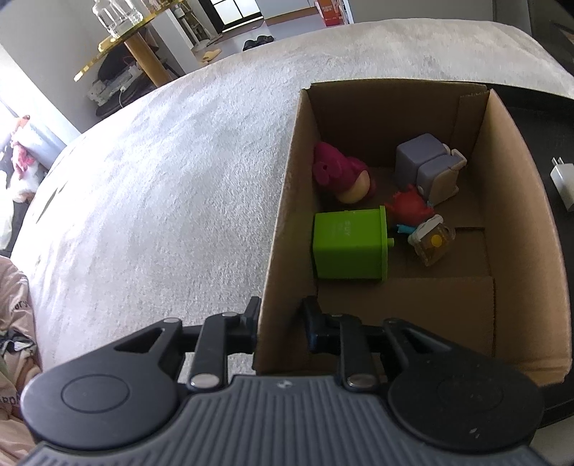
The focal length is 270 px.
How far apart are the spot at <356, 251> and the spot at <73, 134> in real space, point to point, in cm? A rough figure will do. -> Approx. 169 cm
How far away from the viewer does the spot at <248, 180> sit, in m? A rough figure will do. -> Approx. 0.28 m
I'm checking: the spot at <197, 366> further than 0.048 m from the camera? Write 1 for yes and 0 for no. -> 1
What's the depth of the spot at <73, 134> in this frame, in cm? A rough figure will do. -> Approx. 109 cm
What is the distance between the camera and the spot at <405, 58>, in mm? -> Approx. 328 mm
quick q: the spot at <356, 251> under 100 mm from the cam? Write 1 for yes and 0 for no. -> 0
